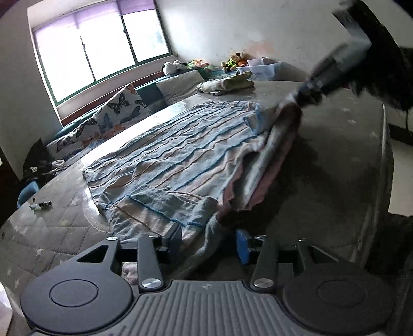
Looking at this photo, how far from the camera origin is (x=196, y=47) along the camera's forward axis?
2378 millimetres

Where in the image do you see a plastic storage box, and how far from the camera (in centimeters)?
(261, 67), 164.2 centimeters

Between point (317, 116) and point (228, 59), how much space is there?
2334 mm

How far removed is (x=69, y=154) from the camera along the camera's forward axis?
4.859ft

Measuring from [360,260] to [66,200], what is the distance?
0.501 meters

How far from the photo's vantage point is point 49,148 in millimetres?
1394

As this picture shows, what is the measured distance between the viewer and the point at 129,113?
180.5 centimetres

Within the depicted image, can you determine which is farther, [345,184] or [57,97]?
[57,97]

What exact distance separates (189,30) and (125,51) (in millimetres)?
1053

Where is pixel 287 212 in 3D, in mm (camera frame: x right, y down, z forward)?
(82, 32, 187)

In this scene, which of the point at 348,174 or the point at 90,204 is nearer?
the point at 348,174

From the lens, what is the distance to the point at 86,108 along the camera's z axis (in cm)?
188.1

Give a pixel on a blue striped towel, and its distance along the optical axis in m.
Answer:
(175,155), 0.352 m

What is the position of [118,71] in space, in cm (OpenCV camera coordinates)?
(-138.5, -168.7, 236.7)

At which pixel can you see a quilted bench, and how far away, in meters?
[343, 160], 0.222 meters

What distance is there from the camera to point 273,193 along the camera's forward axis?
21.3 cm

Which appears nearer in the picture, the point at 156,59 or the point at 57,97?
the point at 57,97

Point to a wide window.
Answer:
[101, 49]

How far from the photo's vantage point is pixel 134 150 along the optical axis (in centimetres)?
42.9

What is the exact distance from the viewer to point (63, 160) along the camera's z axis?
133.8 cm

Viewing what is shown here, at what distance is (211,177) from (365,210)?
0.197 metres
